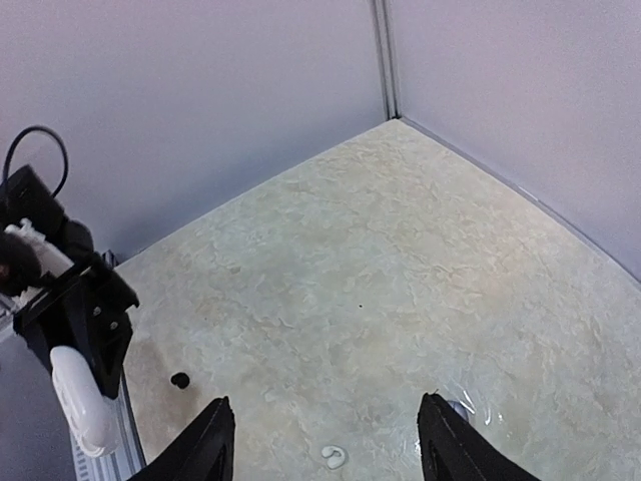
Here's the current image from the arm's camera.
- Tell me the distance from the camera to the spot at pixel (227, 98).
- Roughly 58.9 cm.
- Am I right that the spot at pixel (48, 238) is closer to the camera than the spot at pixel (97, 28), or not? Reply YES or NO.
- YES.
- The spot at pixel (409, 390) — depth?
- Roughly 35.9 cm.
